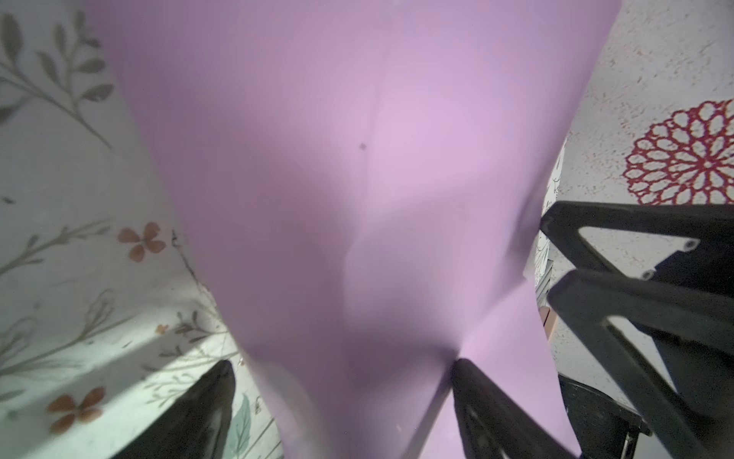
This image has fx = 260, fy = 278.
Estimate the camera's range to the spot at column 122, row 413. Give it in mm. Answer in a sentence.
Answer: The camera is 85 millimeters from the spot at column 122, row 413.
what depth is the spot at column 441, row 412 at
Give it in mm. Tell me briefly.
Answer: 101 millimeters, roughly.
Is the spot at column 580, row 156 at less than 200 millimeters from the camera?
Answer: No
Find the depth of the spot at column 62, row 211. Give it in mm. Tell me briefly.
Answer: 68 millimeters, roughly.
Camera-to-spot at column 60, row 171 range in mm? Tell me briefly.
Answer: Roughly 67 millimeters from the viewpoint.
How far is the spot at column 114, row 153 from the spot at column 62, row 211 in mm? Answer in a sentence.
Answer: They're about 19 millimeters apart.
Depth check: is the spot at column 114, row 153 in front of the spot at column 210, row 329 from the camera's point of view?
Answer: Yes
